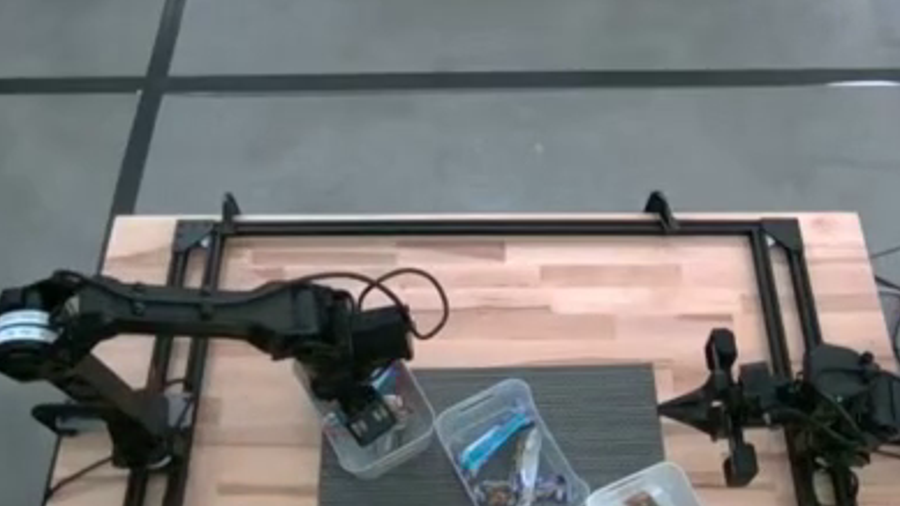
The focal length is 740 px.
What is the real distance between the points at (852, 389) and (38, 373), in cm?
81.3
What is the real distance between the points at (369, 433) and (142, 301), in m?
0.30
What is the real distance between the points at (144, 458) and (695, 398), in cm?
69.0
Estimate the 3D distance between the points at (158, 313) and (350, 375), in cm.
24.7
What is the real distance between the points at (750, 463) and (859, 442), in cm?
17.2
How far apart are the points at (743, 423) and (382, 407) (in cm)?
42.7
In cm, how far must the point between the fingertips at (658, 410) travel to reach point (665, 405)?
1.1
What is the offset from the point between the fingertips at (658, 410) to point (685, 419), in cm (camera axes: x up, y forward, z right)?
-1.0, -0.8, 3.1
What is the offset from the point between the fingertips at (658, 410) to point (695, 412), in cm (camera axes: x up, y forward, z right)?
-0.1, -1.9, 3.9
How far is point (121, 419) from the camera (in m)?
0.87
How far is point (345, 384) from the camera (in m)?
0.88
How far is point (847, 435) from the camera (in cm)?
89.6
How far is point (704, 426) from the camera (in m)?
0.90
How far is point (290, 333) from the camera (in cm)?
72.8
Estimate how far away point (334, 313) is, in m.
0.79
